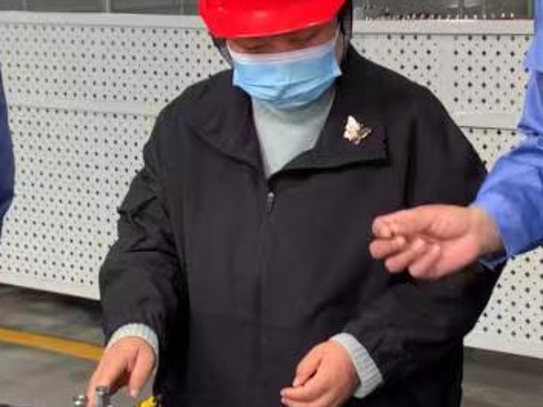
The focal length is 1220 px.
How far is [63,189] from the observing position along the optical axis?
5003 mm

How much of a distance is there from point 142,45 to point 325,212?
3.11 m

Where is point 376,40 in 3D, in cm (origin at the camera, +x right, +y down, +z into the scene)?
(36, -56, 424)

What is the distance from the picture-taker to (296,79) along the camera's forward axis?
170cm

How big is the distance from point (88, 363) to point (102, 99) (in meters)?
1.04

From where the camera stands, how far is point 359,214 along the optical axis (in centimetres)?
169

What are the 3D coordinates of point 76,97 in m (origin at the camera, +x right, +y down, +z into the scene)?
(-0.79, -0.43, 4.88)

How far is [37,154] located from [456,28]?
6.11ft

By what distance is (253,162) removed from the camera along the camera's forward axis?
5.64 feet

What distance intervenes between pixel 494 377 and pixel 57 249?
1.84 meters

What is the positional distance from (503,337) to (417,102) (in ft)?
8.98

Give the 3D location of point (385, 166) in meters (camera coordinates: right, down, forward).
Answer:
(0.16, -0.05, 1.70)

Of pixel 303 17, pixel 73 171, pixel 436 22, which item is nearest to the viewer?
pixel 303 17

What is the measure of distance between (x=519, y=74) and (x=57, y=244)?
209cm

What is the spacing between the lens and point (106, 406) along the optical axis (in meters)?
1.49

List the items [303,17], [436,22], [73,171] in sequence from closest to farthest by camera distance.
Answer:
[303,17]
[436,22]
[73,171]

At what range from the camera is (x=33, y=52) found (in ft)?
16.2

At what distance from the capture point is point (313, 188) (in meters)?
1.69

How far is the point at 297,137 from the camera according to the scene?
5.84ft

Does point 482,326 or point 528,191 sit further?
point 482,326

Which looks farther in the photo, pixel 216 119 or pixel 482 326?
pixel 482 326

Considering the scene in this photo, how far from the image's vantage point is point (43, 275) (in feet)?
17.0

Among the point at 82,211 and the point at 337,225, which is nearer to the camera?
the point at 337,225
